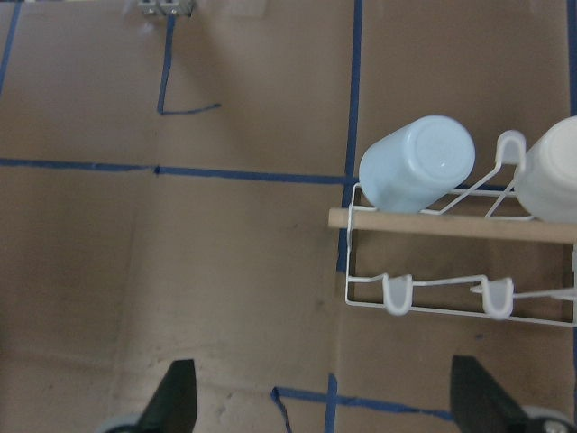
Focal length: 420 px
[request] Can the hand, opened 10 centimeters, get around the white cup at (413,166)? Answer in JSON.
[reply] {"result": true}
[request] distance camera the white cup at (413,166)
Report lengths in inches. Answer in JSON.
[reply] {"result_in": 12.0}
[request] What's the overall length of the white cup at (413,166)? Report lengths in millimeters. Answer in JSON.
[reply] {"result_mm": 98}
